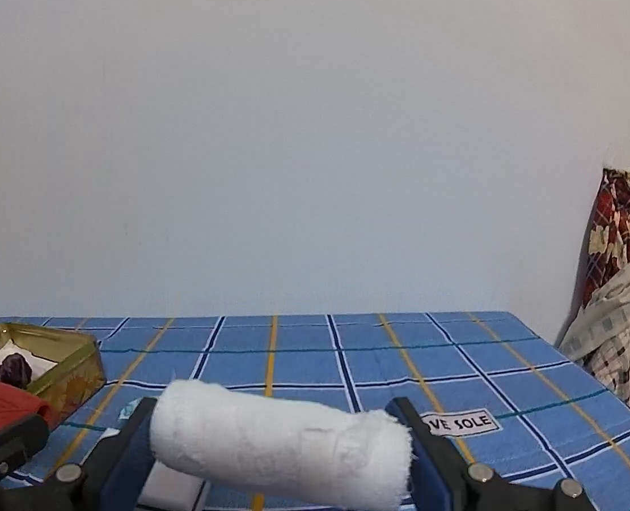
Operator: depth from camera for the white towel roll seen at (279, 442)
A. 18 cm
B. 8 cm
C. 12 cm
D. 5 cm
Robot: B.
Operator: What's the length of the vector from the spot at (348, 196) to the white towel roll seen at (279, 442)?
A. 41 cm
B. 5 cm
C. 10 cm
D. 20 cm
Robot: A.
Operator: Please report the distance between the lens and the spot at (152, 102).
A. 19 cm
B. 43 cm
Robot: B.
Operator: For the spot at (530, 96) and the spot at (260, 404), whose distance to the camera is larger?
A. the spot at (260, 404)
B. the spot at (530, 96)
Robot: B.
